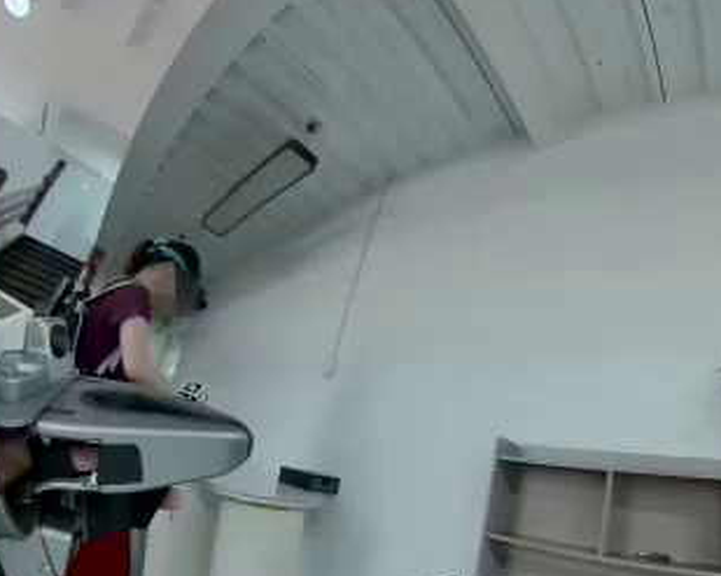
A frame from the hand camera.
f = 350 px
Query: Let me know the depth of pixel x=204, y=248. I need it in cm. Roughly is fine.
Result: Looks like 416 centimeters.
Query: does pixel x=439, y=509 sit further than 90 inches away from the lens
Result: no
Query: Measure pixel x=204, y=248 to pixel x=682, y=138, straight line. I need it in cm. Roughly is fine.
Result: roughly 429 centimeters
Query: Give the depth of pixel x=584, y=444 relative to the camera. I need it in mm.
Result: It's 850 millimeters away.
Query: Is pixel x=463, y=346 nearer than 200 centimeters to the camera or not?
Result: yes
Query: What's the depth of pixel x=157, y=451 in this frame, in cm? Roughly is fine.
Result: Depth: 15 centimeters.
